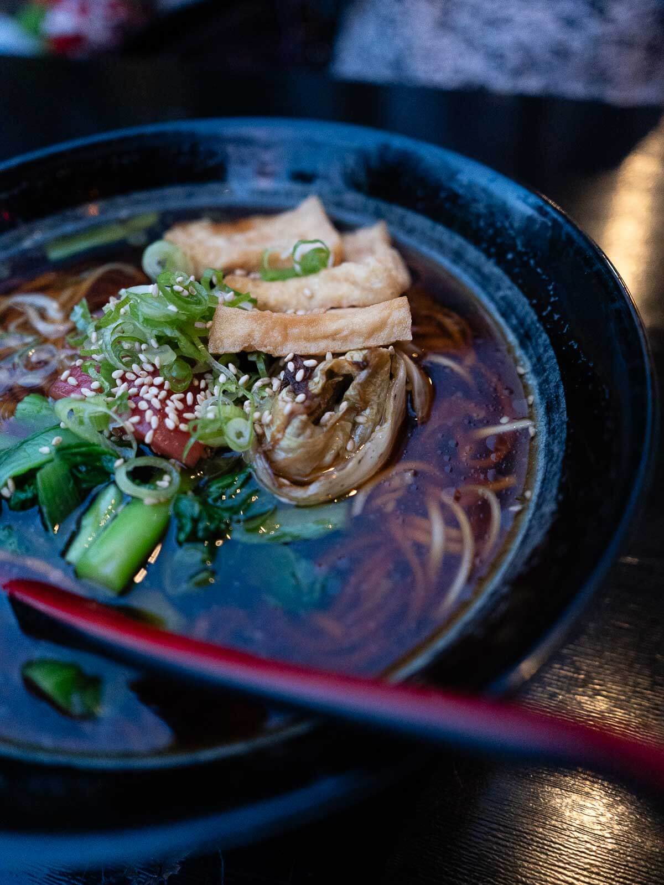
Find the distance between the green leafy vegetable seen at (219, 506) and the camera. 8.7 in.
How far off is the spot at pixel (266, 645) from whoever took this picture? 7.8 in.
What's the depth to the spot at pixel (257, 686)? 6.4 in.
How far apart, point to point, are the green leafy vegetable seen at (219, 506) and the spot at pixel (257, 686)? 2.7 in.
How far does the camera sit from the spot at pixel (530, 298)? 10.0 in.
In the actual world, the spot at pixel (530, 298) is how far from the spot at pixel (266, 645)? 5.3 in.
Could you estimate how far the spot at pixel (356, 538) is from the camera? 8.5 in.
